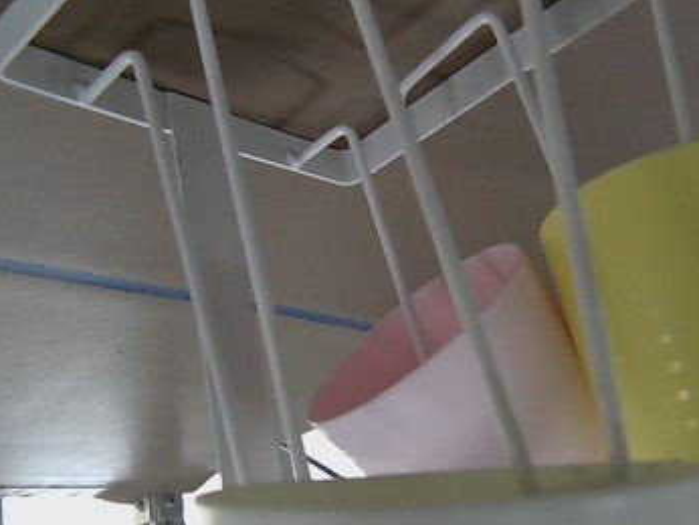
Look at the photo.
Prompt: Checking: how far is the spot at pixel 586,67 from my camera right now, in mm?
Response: 318 mm

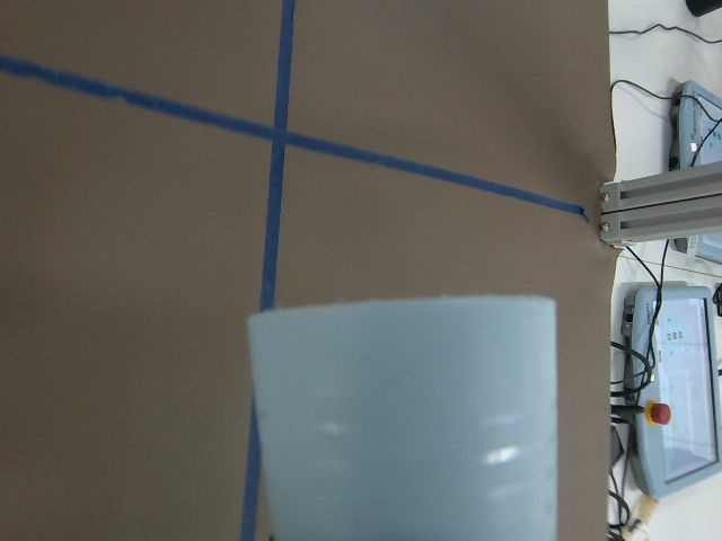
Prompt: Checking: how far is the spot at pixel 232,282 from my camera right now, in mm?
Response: 340 mm

